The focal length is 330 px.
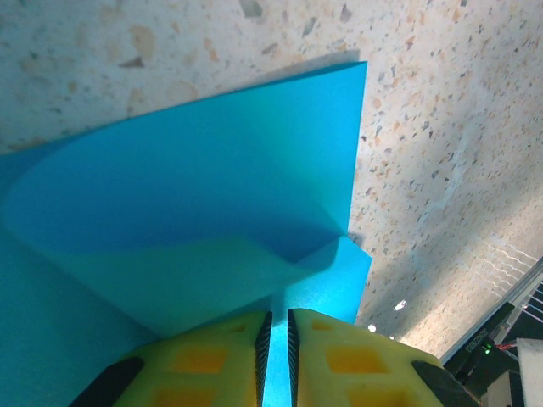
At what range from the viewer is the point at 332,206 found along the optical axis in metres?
0.085

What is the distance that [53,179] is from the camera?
44 mm

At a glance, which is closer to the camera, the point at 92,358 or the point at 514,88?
the point at 92,358

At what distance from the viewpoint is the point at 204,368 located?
0.203ft

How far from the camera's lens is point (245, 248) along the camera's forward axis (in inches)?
2.87

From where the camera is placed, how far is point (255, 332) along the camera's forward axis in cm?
7.5

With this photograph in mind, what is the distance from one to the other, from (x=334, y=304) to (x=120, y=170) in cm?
8.5

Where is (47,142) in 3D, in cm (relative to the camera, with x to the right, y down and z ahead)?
(-2.9, -0.8, 4.2)

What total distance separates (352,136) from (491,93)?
2.95 inches

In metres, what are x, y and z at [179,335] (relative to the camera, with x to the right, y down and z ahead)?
(-0.020, 0.029, 0.072)

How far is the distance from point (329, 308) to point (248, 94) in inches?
3.11

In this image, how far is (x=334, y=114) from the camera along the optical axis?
0.070 meters

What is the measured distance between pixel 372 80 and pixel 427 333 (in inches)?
8.40

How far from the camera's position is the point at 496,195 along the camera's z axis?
0.586ft

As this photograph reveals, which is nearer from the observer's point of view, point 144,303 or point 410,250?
point 144,303

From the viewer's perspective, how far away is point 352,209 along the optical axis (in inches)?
3.72

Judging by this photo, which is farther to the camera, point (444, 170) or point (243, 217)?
point (444, 170)
